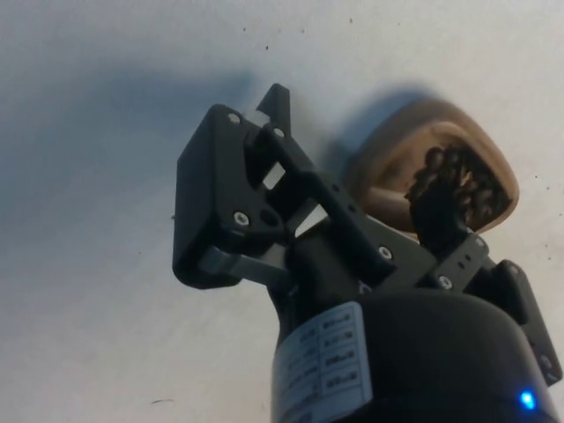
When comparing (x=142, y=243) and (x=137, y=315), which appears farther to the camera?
(x=137, y=315)

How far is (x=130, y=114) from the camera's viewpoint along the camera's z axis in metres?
0.25

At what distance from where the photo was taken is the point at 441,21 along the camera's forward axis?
23.6 centimetres

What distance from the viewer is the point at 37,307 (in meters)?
0.33

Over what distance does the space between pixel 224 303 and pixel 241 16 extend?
0.18 m

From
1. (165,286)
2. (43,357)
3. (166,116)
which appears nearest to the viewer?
(166,116)

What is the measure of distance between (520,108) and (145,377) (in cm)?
30.2

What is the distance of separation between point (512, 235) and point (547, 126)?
0.252 ft

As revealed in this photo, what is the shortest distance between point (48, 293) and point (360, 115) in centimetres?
21.2

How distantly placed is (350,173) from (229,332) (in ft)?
0.51

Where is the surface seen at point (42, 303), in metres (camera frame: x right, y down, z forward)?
(-0.147, 0.050, 0.330)

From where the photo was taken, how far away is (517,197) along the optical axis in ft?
0.93

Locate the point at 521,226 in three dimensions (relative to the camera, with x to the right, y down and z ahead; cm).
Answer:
(14.2, 0.3, 32.4)

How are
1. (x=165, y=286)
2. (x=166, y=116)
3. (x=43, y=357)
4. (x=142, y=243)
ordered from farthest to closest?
1. (x=43, y=357)
2. (x=165, y=286)
3. (x=142, y=243)
4. (x=166, y=116)

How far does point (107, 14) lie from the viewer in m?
0.22

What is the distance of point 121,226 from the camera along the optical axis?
11.64 inches

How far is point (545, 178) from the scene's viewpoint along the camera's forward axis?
0.987 feet

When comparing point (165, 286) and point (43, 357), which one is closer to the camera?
point (165, 286)

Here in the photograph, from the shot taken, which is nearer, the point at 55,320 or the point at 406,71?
the point at 406,71

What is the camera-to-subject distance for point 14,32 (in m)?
0.22

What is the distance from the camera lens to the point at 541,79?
0.26 meters

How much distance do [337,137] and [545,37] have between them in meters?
0.10

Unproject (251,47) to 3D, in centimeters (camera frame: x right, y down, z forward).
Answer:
(-1.4, -7.6, 23.5)
